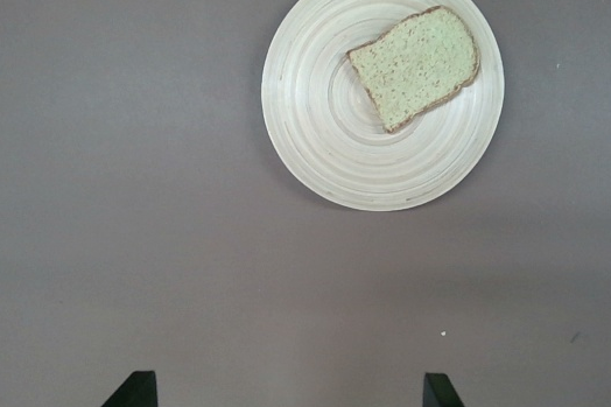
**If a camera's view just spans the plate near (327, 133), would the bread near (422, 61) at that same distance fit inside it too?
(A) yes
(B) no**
A

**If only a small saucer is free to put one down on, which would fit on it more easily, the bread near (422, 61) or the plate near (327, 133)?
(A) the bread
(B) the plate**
A

